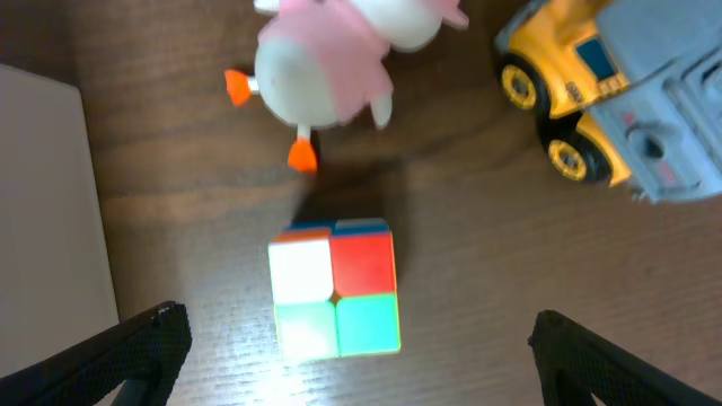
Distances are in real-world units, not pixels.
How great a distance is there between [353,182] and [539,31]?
0.107 metres

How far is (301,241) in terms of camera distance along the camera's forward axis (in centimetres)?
14.4

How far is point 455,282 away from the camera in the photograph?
0.197 metres

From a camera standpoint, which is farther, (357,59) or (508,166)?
(508,166)

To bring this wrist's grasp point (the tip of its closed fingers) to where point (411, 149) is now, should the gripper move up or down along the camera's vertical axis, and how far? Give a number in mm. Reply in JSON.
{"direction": "up", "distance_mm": 62}

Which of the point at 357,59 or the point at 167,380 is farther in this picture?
the point at 357,59

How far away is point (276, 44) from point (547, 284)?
0.180 meters

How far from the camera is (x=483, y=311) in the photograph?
7.80 inches

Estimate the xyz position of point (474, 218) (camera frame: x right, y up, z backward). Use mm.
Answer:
(62, -9, -194)

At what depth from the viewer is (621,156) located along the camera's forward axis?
149 millimetres

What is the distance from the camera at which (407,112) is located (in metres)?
0.190

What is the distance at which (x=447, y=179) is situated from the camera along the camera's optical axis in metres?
0.193

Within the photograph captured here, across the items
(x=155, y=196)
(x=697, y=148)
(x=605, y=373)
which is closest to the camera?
(x=605, y=373)

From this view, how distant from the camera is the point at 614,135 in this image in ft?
0.479

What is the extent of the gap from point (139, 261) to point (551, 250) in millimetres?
221

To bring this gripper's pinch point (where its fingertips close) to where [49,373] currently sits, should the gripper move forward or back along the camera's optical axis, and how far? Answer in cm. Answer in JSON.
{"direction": "back", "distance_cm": 3.3}

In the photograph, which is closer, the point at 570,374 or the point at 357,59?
the point at 570,374

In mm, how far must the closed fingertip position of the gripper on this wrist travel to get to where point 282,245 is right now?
60

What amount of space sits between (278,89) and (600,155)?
0.141m

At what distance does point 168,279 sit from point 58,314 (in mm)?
48

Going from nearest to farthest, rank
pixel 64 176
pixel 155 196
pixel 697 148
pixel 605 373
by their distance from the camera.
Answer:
pixel 605 373, pixel 697 148, pixel 64 176, pixel 155 196

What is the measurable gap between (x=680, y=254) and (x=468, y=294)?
0.118 meters

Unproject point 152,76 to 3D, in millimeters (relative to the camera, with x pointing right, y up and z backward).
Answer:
(-106, 65, -187)

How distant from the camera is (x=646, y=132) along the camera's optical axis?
0.134 meters

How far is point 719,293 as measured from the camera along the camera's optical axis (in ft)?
0.653

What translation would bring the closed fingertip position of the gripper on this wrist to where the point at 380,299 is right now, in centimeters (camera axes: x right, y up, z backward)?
(0.9, -0.4, -5.1)

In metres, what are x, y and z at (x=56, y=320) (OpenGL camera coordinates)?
(-0.129, -0.051, -0.156)
